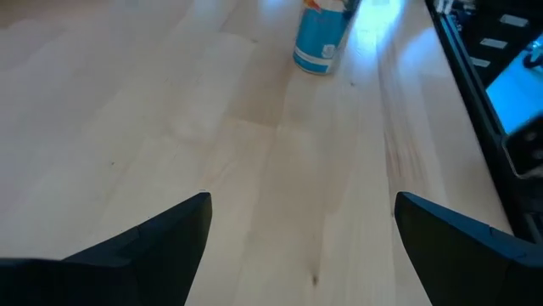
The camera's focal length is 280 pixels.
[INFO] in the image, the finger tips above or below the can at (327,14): below
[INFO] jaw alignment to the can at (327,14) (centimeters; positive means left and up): [-3.6, 9.1]
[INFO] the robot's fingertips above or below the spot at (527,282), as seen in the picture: above
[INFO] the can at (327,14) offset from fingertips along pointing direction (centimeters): 17.4
